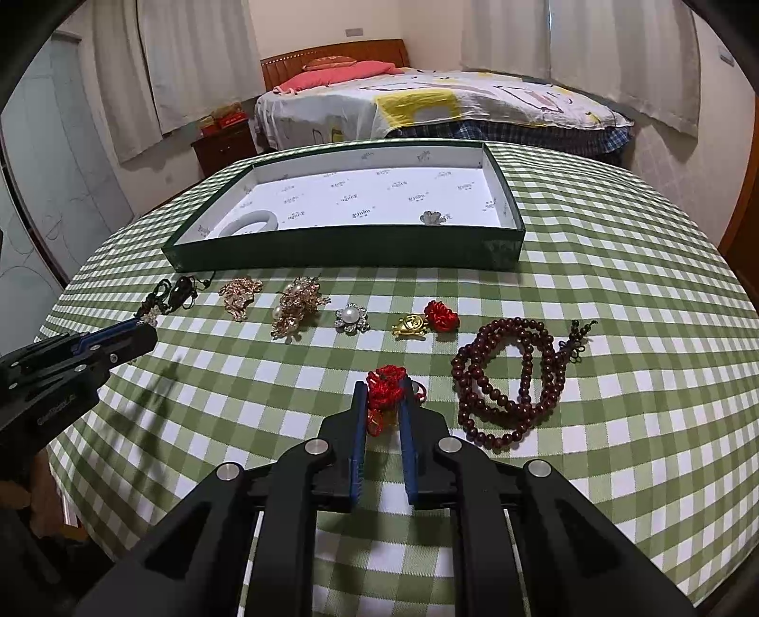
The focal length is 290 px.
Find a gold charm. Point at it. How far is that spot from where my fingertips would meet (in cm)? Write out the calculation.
Where the fingertips would meet: at (385, 398), depth ≈ 12.9 cm
Gold charm: at (412, 324), depth ≈ 16.8 cm
Ahead = object depth - fingertip depth = 16.8 - 12.9 = 3.9 cm
Right of the fingertips ≈ 1.6 cm
Down from the fingertips ≈ -3.3 cm
Straight-line distance = √(ahead² + right² + down²) = √(3.9² + 1.6² + (-3.3)²) = 5.4 cm
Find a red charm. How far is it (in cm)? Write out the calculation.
Location: (441, 318)
Opposite edges: (426, 307), (455, 329)
Span in the image = √((455 - 426)² + (329 - 307)²) = 36 px
Real span ≈ 2.1 cm
Depth = focal length × real span / span in the image = 290 × 2.1 / 36 = 16.9 cm
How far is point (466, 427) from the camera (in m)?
0.126
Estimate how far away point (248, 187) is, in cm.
36.1
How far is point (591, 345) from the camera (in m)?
0.146
